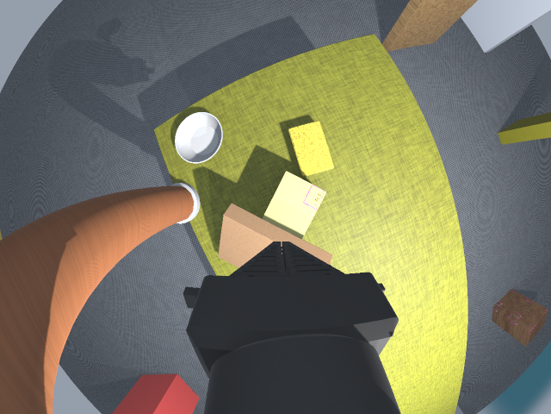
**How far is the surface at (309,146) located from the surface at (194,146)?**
0.25 metres

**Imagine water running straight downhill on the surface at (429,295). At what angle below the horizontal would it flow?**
0°

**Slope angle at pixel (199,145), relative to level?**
0°

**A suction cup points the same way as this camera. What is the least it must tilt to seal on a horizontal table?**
7°

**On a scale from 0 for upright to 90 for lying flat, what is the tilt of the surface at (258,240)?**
46°

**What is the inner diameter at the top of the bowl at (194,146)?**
0.10 metres

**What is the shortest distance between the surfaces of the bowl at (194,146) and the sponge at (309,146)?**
0.13 metres

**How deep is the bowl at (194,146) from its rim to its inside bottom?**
0.03 metres

